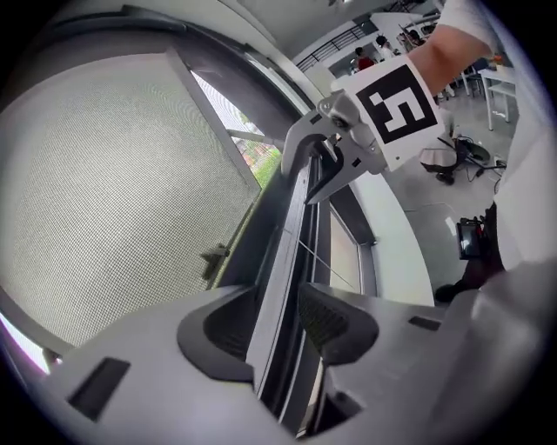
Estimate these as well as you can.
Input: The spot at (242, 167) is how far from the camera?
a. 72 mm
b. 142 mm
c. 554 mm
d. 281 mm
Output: c.
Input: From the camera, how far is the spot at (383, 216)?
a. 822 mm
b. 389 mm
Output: a.
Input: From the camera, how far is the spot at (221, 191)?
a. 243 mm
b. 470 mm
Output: b.
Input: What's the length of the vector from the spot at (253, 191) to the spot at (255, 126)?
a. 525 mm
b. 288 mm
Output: b.
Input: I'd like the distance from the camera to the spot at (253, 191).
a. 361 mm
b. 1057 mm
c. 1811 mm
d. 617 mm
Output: d.
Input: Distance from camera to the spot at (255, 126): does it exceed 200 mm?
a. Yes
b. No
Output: a.
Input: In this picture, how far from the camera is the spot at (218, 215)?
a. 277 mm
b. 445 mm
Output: b.
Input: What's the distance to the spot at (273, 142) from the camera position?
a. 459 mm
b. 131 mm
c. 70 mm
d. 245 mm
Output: a.
